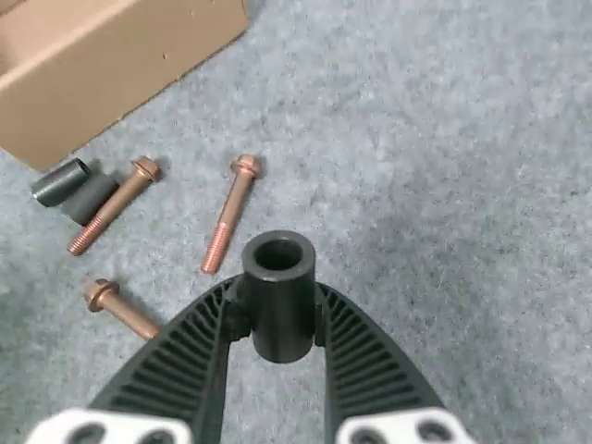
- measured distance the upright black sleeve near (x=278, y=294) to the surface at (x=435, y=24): 10.7 inches
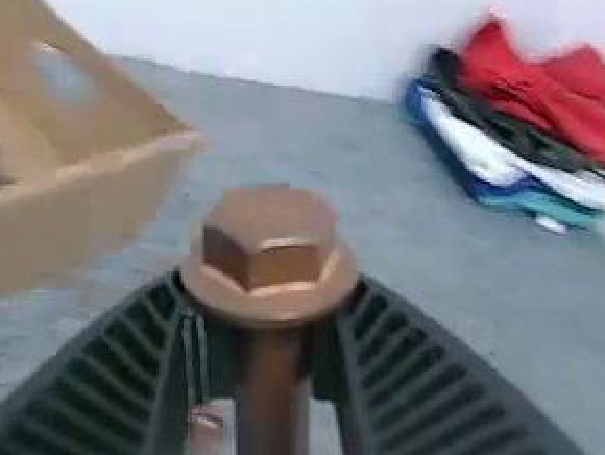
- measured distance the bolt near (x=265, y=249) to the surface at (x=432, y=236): 22.0 inches
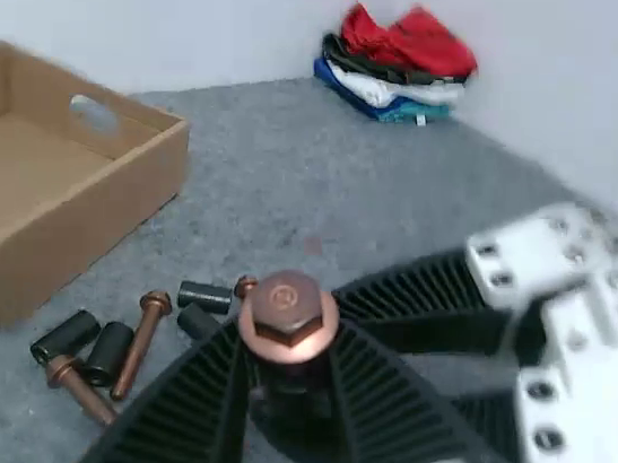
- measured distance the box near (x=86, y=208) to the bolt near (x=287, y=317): 10.0 inches
